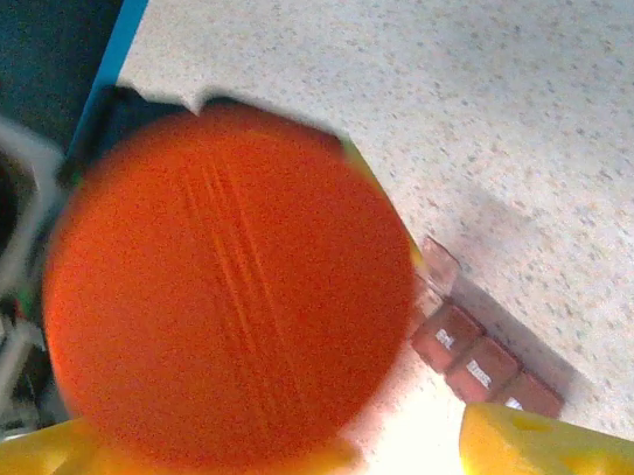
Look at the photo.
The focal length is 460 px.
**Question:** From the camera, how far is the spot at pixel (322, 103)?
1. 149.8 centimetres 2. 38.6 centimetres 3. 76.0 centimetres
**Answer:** 2. 38.6 centimetres

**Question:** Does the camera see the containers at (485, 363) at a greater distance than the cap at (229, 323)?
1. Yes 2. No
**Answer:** 1. Yes

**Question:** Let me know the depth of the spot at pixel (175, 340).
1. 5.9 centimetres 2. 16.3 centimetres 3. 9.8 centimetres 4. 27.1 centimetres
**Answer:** 1. 5.9 centimetres

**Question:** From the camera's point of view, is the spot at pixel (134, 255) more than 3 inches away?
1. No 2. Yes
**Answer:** 1. No

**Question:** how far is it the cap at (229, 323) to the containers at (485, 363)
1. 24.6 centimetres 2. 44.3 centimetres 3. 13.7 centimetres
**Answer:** 1. 24.6 centimetres

